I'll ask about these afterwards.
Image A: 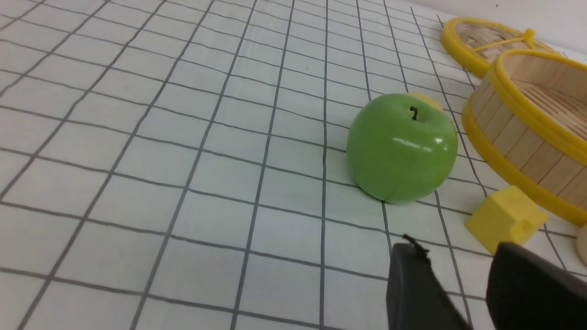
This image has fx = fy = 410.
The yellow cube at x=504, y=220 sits 30.4 centimeters from the camera.
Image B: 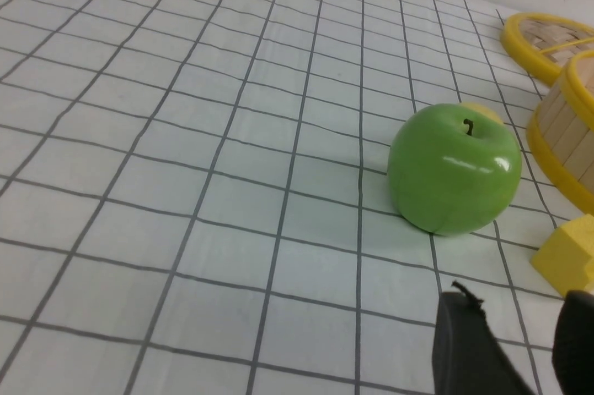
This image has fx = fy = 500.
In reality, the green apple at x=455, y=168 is 8.0 centimeters wide.
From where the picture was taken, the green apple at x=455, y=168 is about 28.5 centimeters away.
